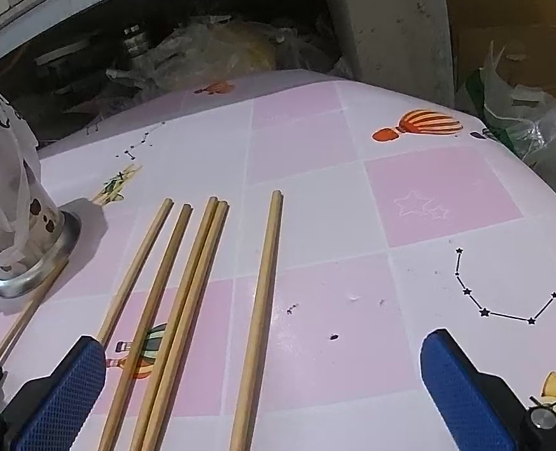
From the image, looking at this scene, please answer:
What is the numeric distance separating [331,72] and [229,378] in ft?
1.692

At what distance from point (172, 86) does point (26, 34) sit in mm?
236

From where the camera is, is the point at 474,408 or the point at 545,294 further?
the point at 545,294

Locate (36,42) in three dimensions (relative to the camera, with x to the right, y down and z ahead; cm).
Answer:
(-58.6, -45.4, 75.0)

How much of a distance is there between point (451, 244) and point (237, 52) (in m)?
0.438

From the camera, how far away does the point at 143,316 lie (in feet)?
0.795

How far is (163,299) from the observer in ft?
0.838

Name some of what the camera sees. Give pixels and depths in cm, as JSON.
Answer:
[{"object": "cardboard box", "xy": [551, 59], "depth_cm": 59.7}, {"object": "holder", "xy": [36, 269], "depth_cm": 30.5}, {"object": "chopstick", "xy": [30, 307], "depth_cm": 27.9}]

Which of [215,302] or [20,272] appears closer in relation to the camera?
[215,302]

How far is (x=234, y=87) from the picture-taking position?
0.502 m

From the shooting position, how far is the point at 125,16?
0.763 meters

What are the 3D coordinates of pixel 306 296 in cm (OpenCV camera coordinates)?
(1.7, 4.2, 22.9)

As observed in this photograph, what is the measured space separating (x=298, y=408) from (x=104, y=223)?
0.862 feet

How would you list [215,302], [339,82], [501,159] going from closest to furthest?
[215,302], [501,159], [339,82]

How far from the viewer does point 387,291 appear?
8.49 inches

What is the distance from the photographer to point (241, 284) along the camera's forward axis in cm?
25.0

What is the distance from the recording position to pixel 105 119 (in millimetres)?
532

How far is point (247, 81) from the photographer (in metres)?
0.508
